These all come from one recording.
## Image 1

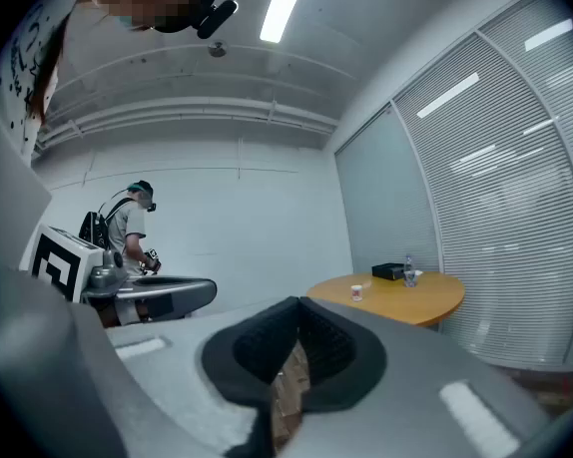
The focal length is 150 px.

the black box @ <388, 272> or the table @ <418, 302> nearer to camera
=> The table
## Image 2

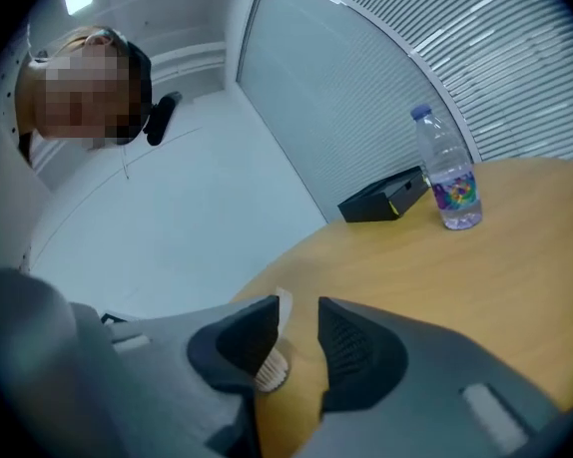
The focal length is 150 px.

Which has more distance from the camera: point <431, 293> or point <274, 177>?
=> Point <274, 177>
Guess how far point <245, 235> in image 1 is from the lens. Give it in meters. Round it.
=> 1.8 m
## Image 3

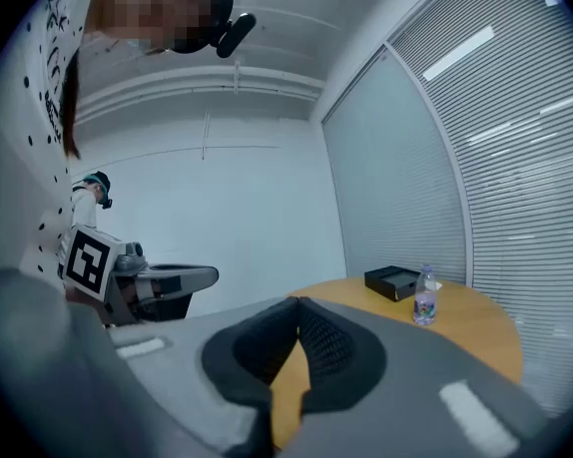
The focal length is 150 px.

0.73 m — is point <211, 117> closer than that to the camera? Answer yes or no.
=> No
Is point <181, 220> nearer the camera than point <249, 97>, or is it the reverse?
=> Point <181, 220>
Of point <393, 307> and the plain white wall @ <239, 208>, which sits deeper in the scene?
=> The plain white wall @ <239, 208>
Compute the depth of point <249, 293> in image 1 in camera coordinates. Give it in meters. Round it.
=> 1.7 m
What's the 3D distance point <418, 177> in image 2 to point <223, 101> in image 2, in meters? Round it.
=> 2.0 m
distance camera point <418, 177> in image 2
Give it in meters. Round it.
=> 0.3 m
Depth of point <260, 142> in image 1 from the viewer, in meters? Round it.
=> 2.0 m
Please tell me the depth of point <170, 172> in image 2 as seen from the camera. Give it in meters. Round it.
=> 1.1 m
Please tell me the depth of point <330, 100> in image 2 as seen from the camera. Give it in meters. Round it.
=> 0.6 m
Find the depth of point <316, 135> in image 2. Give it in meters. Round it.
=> 0.9 m
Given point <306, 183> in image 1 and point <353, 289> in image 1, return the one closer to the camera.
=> Point <353, 289> in image 1
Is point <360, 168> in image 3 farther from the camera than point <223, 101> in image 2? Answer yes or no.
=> No
